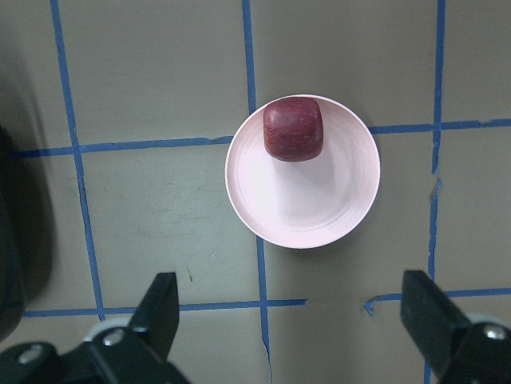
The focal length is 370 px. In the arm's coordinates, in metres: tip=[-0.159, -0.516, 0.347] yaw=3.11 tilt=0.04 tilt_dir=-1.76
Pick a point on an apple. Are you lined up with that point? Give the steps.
Apple: at (293, 129)
Spot straight below the gripper: (275, 175)
Gap right in the picture ≈ 0.019 m
Gap up in the picture ≈ 0.062 m
Picture right, in the arm's axes = (cos(yaw), sin(yaw)) = (cos(3.11), sin(3.11)) = (-1.000, 0.032)
Picture up, in the arm's axes = (-sin(yaw), cos(yaw)) = (-0.032, -1.000)
Move = gap right · picture right + gap up · picture up = 0.019 · (-1.000, 0.032) + 0.062 · (-0.032, -1.000) = (-0.021, -0.061) m
Target = tip + move = (-0.159, -0.516) + (-0.021, -0.061) = (-0.180, -0.577) m
Distance to move = √((-0.021)² + (-0.061)²) = 0.065 m
Lined up (within 0.02 m)? 0.065 ≥ 0.02, so no
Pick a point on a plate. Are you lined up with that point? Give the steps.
Plate: at (303, 217)
Spot straight below the gripper: (275, 175)
Gap right in the picture ≈ 0.039 m
Gap up in the picture ≈ -0.057 m
Picture right, in the arm's axes = (cos(yaw), sin(yaw)) = (cos(3.11), sin(3.11)) = (-1.000, 0.032)
Picture up, in the arm's axes = (-sin(yaw), cos(yaw)) = (-0.032, -1.000)
Move = gap right · picture right + gap up · picture up = 0.039 · (-1.000, 0.032) + (-0.057) · (-0.032, -1.000) = (-0.037, 0.058) m
Target = tip + move = (-0.159, -0.516) + (-0.037, 0.058) = (-0.196, -0.458) m
Distance to move = √((-0.037)² + 0.058²) = 0.069 m
Lined up (within 0.02 m)? 0.069 ≥ 0.02, so no
